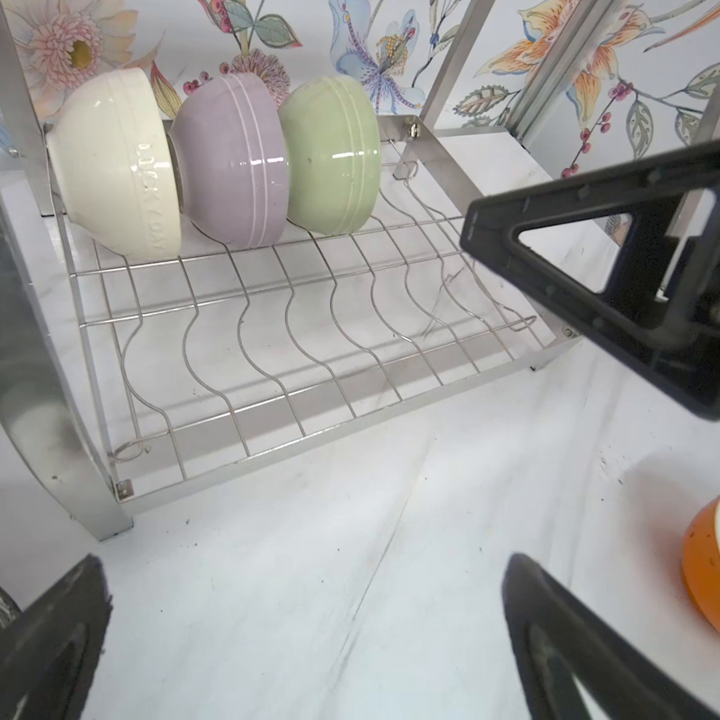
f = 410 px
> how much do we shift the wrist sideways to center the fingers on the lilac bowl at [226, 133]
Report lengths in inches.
left 1.9
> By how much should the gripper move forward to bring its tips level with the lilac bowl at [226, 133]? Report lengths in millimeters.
226
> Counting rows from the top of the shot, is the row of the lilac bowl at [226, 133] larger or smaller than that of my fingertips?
smaller
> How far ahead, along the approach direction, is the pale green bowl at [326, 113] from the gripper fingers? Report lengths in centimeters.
26.5
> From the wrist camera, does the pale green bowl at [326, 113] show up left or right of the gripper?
right
